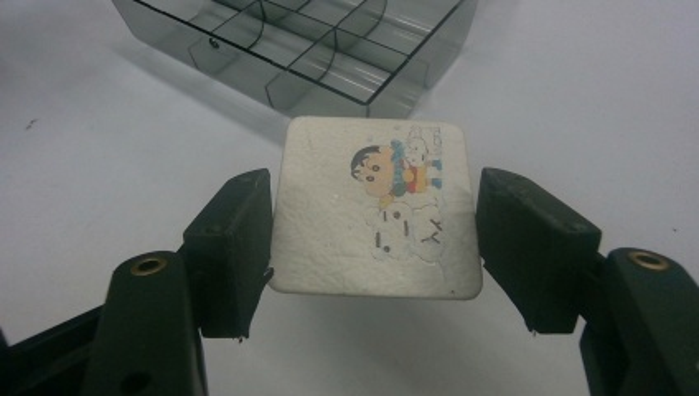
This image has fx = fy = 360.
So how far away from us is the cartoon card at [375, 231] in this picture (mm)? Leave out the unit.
91
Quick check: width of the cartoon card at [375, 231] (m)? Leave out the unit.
0.052
